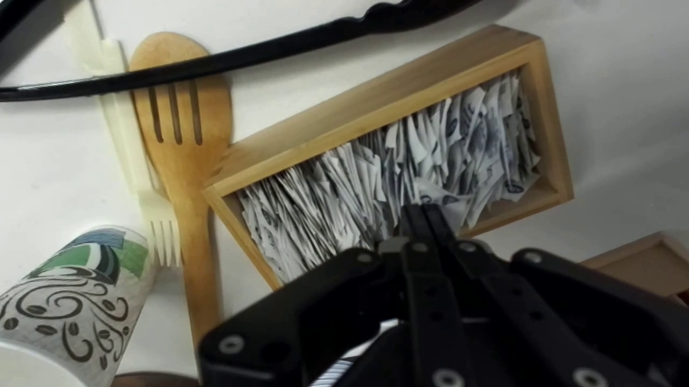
Distance of the small open wooden box at [356, 109] relative to the slotted wooden spoon at [185, 172]? (in inches)
They're about 4.9 inches apart.

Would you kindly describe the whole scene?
A black gripper reaches in from the bottom toward an open wooden box packed with small folded papers on a white surface. To the left are a slotted wooden utensil, a pale fork and a cup decorated with dark swirls and a green and blue design. A long, glossy black object crosses the top, and part of another wooden item shows at the right edge.

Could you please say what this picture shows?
It shows a black gripper over a white surface with a wooden box full of folded paper pieces, a slotted wooden utensil, a pale fork and a patterned cup.

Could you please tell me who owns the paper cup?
Sorry, the photo can't show that.

What's the depth to the slotted wooden spoon at [185, 172]? (in inches)
About 10.1 inches.

What's the z-distance of the spot at pixel [605, 285] from the camera? (in inches)
Around 4.2 inches.

